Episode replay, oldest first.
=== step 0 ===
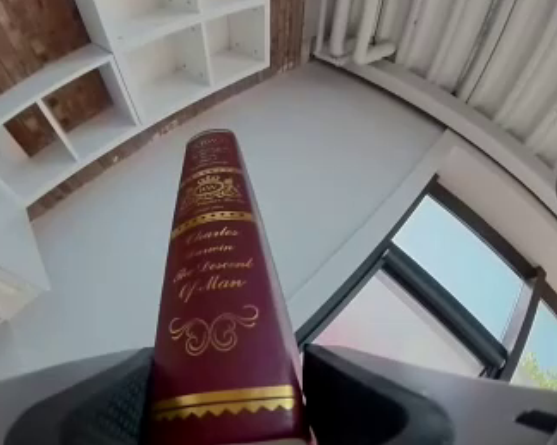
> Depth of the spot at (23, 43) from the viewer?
0.470 m
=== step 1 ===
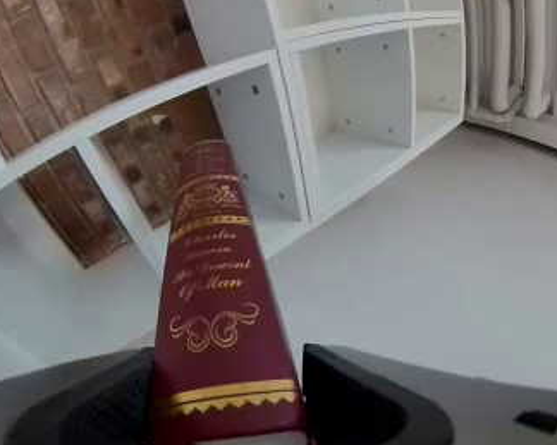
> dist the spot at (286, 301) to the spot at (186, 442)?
0.664 m
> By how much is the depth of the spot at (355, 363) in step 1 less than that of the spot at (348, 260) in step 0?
0.825 m
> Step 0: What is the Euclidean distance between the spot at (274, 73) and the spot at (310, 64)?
0.293 m
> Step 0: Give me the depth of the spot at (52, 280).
0.765 m
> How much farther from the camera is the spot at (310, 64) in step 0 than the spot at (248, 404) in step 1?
1.459 m
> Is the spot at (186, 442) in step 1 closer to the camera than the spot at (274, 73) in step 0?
Yep
